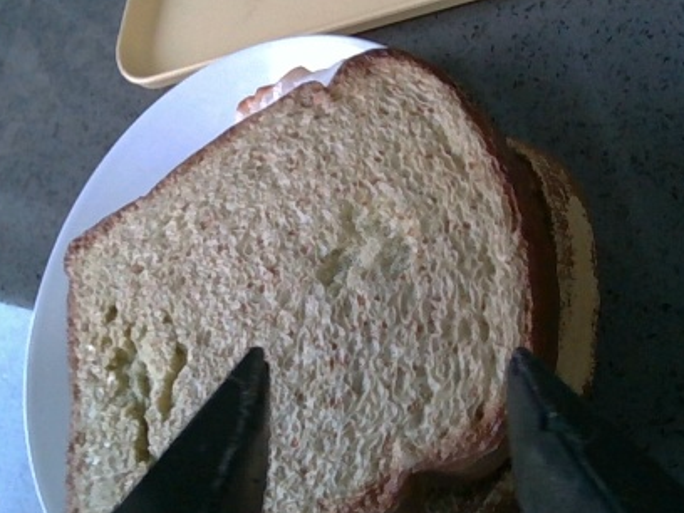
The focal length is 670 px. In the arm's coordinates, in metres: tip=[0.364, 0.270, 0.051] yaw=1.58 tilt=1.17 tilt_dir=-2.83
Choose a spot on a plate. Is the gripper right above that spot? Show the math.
Plate: at (190, 116)
Spot straight below the gripper: (445, 401)
Gap right in the image ≈ -0.118 m
Gap up in the image ≈ 0.141 m
Image right, in the arm's axes = (cos(yaw), sin(yaw)) = (cos(1.58), sin(1.58)) = (-0.009, 1.000)
Image up, in the arm's axes = (-sin(yaw), cos(yaw)) = (-1.000, -0.009)
Move = gap right * image right + gap up * image up = -0.118 * (-0.009, 1.000) + 0.141 * (-1.000, -0.009) = (-0.140, -0.119) m
Goal = tip + move = (0.364, 0.270) + (-0.140, -0.119) = (0.224, 0.151) m
Distance to move = sqrt((-0.140)^2 + (-0.119)^2) = 0.184 m
Lined up (within 0.02 m)? 0.184 >= 0.02, so no
